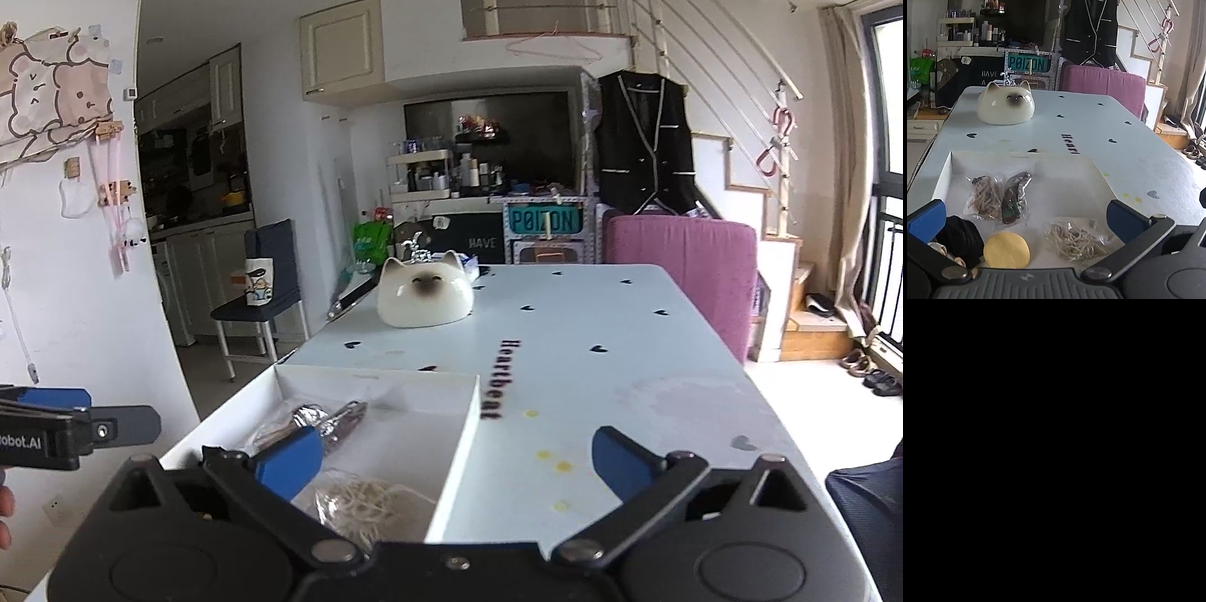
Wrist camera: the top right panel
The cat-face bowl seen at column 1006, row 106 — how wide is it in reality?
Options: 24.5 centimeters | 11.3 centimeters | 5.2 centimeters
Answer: 11.3 centimeters
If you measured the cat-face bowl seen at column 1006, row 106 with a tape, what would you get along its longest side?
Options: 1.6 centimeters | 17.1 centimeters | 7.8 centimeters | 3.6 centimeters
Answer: 17.1 centimeters
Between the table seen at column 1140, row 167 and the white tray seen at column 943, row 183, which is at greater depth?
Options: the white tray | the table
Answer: the table
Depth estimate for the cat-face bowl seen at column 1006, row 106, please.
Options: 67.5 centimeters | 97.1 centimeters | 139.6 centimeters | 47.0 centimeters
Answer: 67.5 centimeters
